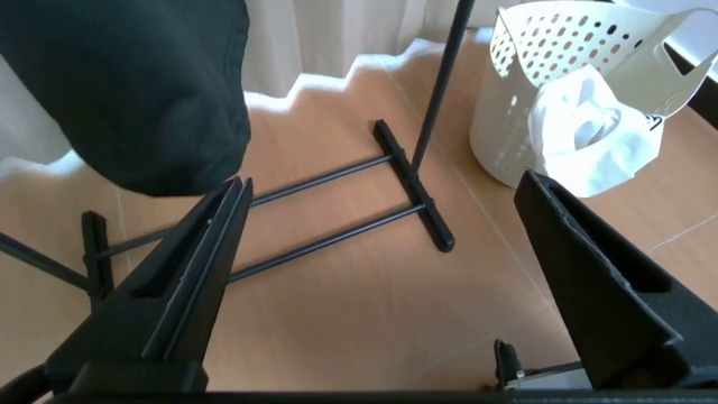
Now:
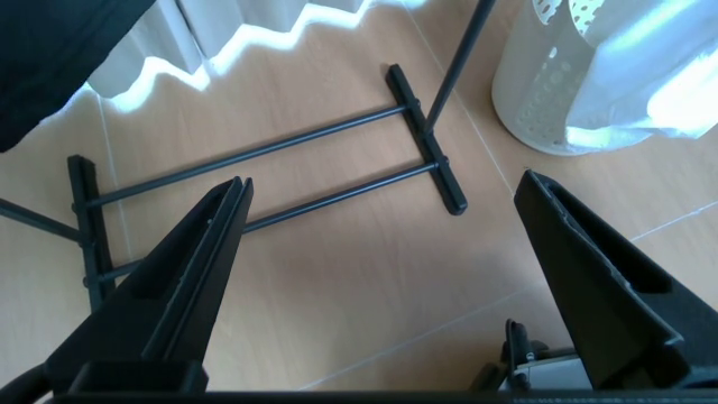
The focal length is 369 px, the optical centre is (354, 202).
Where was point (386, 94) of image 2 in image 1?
[374, 146]
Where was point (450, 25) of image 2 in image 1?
[428, 85]
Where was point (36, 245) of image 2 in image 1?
[45, 297]
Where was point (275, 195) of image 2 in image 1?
[274, 241]
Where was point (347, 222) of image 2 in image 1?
[342, 263]
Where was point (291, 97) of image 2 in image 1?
[287, 152]
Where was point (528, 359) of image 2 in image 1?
[518, 376]
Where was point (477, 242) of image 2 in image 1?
[467, 277]
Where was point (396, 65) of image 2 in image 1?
[381, 120]
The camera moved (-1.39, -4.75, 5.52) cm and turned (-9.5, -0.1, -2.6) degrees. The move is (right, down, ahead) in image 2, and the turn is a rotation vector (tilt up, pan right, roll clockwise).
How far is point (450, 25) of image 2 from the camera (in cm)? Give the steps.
Same point in image 1: (428, 85)
Lens distortion: small
With the camera's turn undone = (428, 85) rotated by (9.5, 0.1, 2.6) degrees = (441, 17)
Disparity in x = 441 − 450 = -9 px, too small to triangulate
Depth by eye ≈ 104.3 cm
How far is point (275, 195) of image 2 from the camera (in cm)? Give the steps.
Same point in image 1: (274, 241)
Lens distortion: small
With the camera's turn undone = (274, 241) rotated by (9.5, 0.1, 2.6) degrees = (275, 176)
Disparity in y = 176 − 195 = -19 px
Pixels from centre = 176 − 202 = -26 px
Depth = (focal length × move down − pixels from centre × move ahead) ÷ disparity = (369 × (-4.75) − (-26) × 5.52) ÷ (-19) = (-1752.75 − (-143.52)) ÷ (-19) = -1609.23 ÷ (-19) = 84.7 cm
